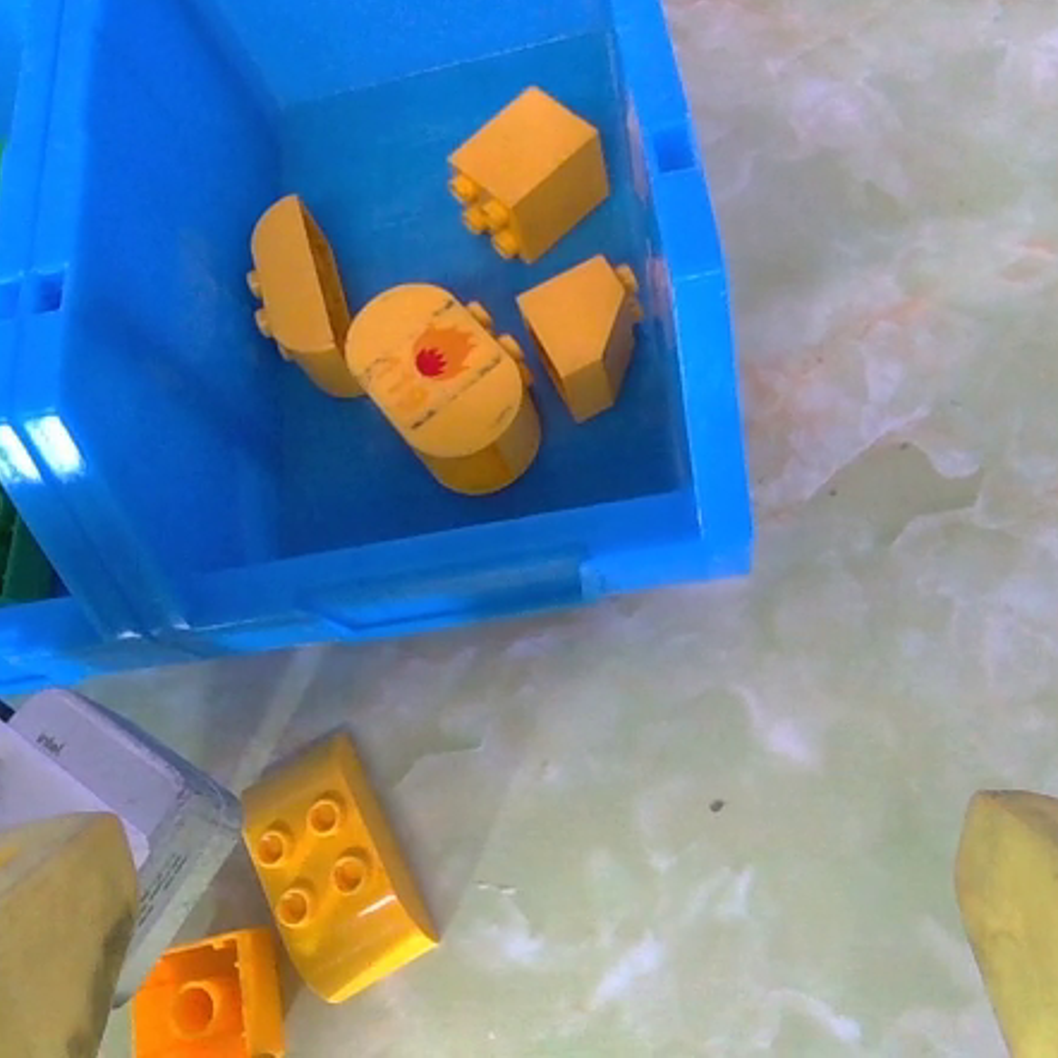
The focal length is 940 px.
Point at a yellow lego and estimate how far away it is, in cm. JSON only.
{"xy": [527, 178], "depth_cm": 29.2}
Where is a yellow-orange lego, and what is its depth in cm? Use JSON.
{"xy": [345, 903], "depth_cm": 23.7}
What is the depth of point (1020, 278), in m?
0.285
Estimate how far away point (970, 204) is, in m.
0.298
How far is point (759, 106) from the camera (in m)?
0.328
